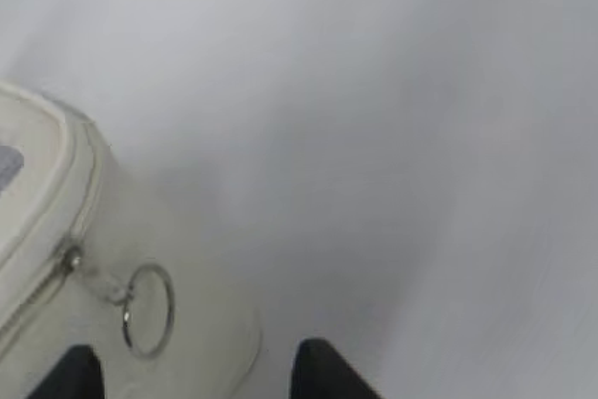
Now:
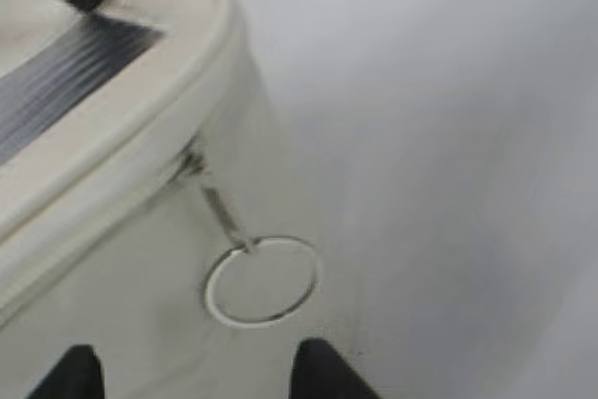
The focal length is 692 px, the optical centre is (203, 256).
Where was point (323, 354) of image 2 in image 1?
on the gripper
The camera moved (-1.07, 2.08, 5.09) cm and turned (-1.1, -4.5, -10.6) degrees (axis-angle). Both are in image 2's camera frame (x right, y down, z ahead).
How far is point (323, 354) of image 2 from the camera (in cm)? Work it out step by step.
Same point in image 1: it moves with the camera, so can't triangulate
Depth ≈ 11.0 cm
